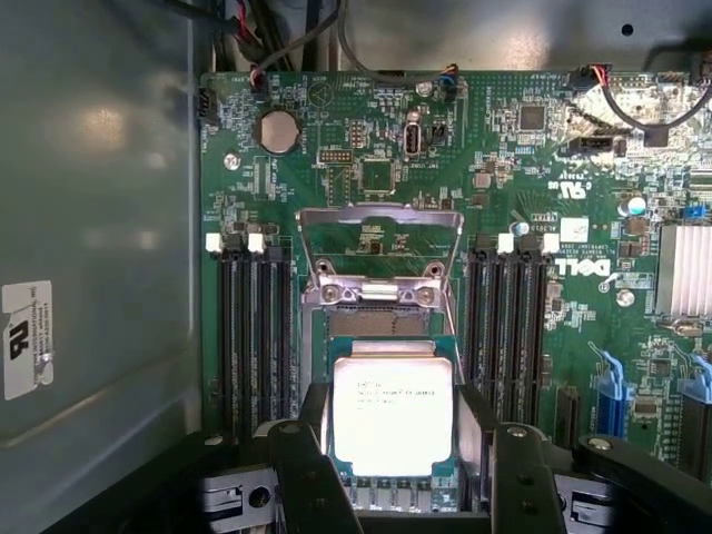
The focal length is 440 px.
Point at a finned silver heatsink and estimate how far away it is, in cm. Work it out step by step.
Position in the image: (685, 245)
Edge pixels: (683, 226), (683, 315)
Span in pixels = 315 − 226 = 89 px
Real span ≈ 4.1 cm
Depth = focal length × real span ÷ span in pixels = 440 × 4.1 ÷ 89 = 20.3 cm
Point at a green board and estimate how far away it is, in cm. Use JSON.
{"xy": [501, 161], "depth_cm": 21.0}
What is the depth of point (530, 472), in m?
0.085
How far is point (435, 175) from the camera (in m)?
0.212
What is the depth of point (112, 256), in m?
0.154
